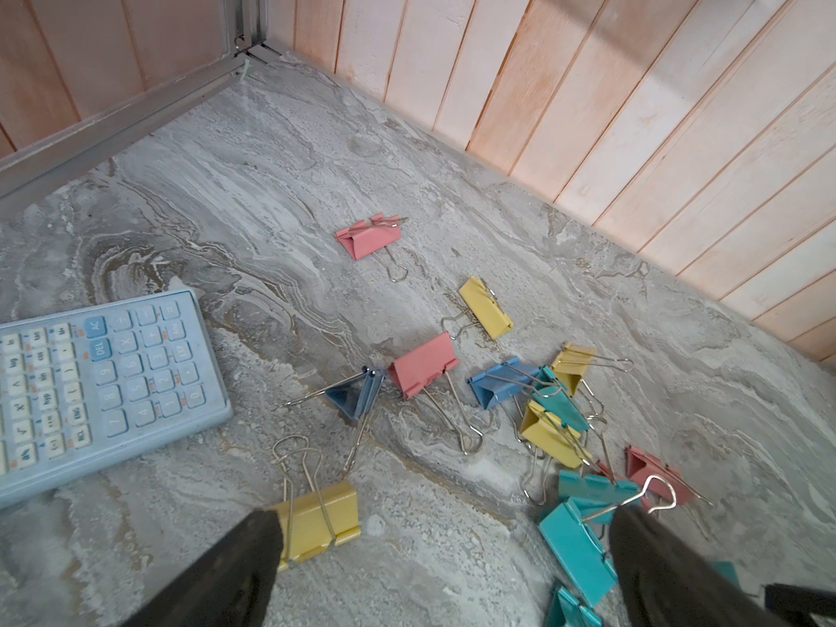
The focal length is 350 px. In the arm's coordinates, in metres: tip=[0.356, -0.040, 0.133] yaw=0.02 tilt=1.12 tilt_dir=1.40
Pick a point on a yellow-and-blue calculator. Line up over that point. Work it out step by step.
Yellow-and-blue calculator: at (77, 392)
Where the gripper would land: (363, 551)
Offset right in the picture: about -0.143 m
Offset up in the picture: about 0.055 m
Picture right, in the arm's axes = (cos(yaw), sin(yaw)) = (cos(0.02), sin(0.02)) = (1.000, 0.020)
Picture up, in the arm's axes = (-sin(yaw), cos(yaw)) = (-0.020, 1.000)
Move = offset right * picture right + offset up * picture up = -0.143 * (1.000, 0.020) + 0.055 * (-0.020, 1.000) = (-0.144, 0.052) m
Target = tip + move = (0.356, -0.040) + (-0.144, 0.052) = (0.212, 0.012) m
Length of the move = sqrt((-0.144)^2 + 0.052^2) = 0.153 m
Lined up already (within 0.02 m)? 0.153 >= 0.02, so no
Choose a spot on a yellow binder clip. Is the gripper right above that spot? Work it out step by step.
Yellow binder clip: at (322, 521)
Where the gripper would land: (363, 551)
Offset right in the picture: about -0.024 m
Offset up in the picture: about 0.011 m
Picture right, in the arm's axes = (cos(yaw), sin(yaw)) = (cos(0.02), sin(0.02)) = (1.000, 0.020)
Picture up, in the arm's axes = (-sin(yaw), cos(yaw)) = (-0.020, 1.000)
Move = offset right * picture right + offset up * picture up = -0.024 * (1.000, 0.020) + 0.011 * (-0.020, 1.000) = (-0.024, 0.011) m
Target = tip + move = (0.356, -0.040) + (-0.024, 0.011) = (0.332, -0.029) m
Length of the move = sqrt((-0.024)^2 + 0.011^2) = 0.026 m
Lined up (within 0.02 m)? 0.026 >= 0.02, so no
